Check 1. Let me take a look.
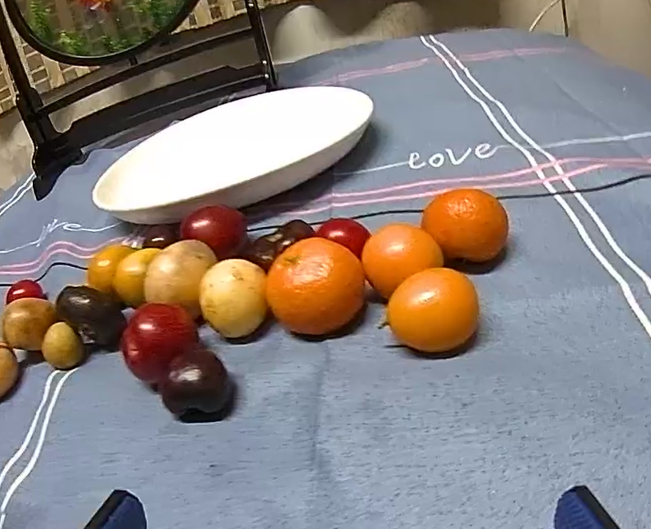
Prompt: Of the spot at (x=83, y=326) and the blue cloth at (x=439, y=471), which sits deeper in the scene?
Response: The spot at (x=83, y=326)

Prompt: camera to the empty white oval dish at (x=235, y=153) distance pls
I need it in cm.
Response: Approx. 46.4 centimeters

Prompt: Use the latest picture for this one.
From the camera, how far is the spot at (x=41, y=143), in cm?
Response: Approx. 61.8 centimeters

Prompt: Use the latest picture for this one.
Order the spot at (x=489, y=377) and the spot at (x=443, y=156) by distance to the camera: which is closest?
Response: The spot at (x=489, y=377)

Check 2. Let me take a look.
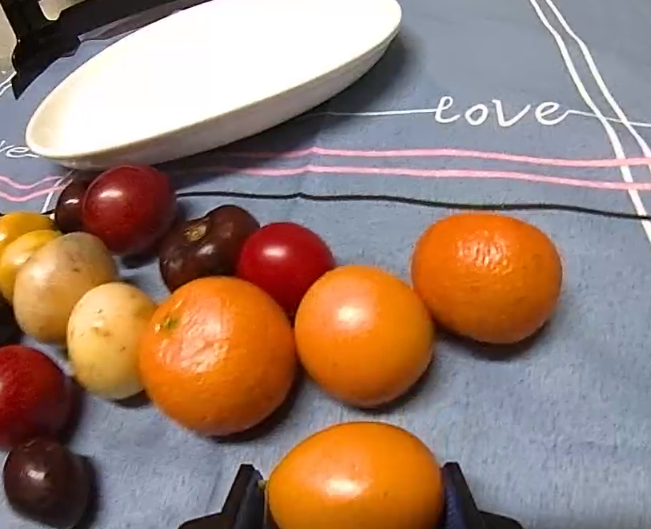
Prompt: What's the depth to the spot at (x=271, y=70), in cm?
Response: Approx. 30.8 centimeters

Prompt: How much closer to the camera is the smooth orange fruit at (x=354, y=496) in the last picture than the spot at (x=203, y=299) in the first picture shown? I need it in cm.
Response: 14.6 centimeters

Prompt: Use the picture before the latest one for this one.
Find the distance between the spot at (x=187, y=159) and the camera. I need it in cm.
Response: Approx. 48.1 centimeters

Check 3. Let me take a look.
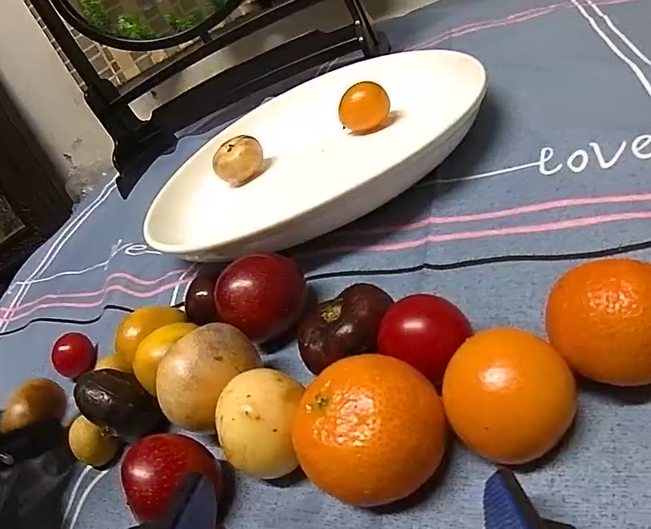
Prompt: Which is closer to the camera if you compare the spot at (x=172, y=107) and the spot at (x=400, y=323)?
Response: The spot at (x=400, y=323)

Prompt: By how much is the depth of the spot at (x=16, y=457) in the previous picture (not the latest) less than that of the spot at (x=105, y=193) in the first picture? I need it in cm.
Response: 29.0 centimeters

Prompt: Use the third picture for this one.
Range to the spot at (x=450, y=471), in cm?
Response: Approx. 13.5 centimeters

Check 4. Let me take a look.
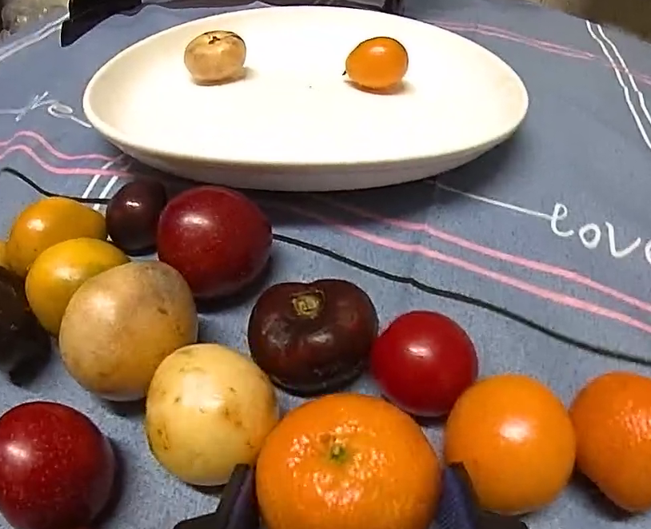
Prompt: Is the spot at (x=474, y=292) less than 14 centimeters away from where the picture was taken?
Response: No

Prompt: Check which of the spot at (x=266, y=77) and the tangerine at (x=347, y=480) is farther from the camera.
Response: The spot at (x=266, y=77)

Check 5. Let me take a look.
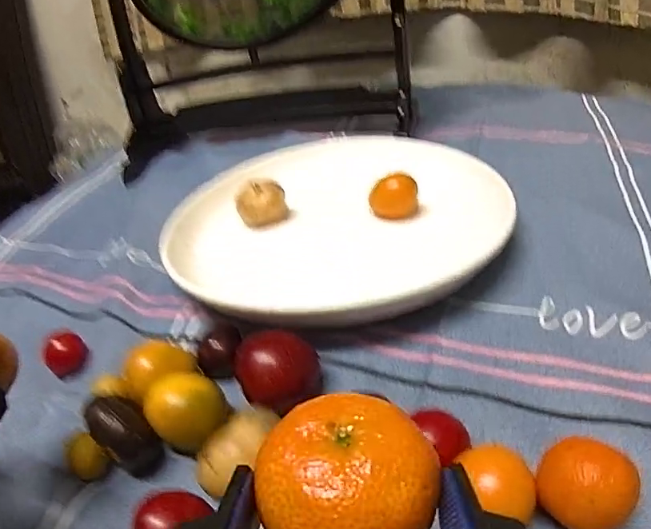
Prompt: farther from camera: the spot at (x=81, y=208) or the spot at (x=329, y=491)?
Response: The spot at (x=81, y=208)

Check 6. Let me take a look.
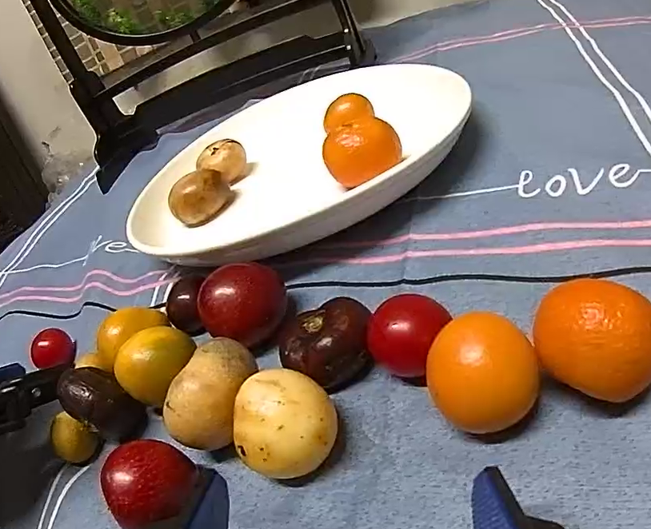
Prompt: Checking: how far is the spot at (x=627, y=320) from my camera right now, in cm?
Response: Approx. 12.3 centimeters

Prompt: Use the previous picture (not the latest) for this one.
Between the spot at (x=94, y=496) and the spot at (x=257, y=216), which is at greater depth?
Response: The spot at (x=257, y=216)

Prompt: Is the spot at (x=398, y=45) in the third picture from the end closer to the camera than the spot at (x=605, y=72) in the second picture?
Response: No

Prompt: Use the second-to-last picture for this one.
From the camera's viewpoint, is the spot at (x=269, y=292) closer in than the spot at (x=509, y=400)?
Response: No

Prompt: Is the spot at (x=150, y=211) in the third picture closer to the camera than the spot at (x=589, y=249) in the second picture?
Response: No

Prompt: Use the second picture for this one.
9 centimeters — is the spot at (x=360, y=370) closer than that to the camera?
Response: No

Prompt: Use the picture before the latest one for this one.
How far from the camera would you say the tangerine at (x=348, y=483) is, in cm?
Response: Approx. 9.6 centimeters

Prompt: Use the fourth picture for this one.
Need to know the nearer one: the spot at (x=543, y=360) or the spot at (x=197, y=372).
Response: The spot at (x=197, y=372)

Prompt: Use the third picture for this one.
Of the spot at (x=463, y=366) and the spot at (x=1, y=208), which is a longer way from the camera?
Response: The spot at (x=1, y=208)

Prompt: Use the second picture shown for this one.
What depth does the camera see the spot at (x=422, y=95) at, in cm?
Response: Approx. 25.2 centimeters

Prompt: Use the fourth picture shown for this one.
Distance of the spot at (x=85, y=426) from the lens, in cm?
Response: Approx. 11.4 centimeters

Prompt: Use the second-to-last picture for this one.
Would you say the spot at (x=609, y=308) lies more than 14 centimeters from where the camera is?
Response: Yes

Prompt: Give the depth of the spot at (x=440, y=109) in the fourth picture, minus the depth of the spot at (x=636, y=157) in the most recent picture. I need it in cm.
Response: 6.1 centimeters

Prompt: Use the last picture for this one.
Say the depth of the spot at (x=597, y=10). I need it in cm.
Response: Approx. 42.2 centimeters

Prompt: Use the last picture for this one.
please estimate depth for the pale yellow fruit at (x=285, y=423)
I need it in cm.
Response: Approx. 15.2 centimeters

